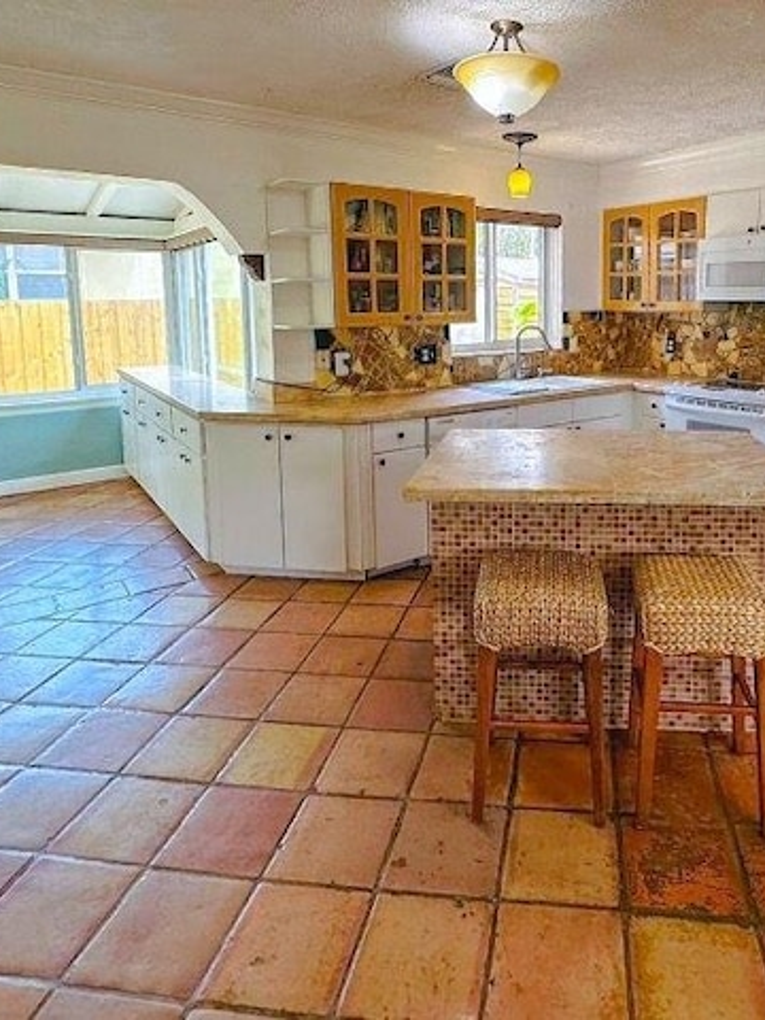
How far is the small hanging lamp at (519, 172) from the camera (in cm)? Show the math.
Edges: (520, 129), (520, 199)
Real span ≈ 32.0 cm
Apparent span = 199 − 129 = 70 px
Focal length ≈ 900 px
Distance = focal length × real span ÷ apparent span = 900 × 32.0 ÷ 70 = 411.4 cm
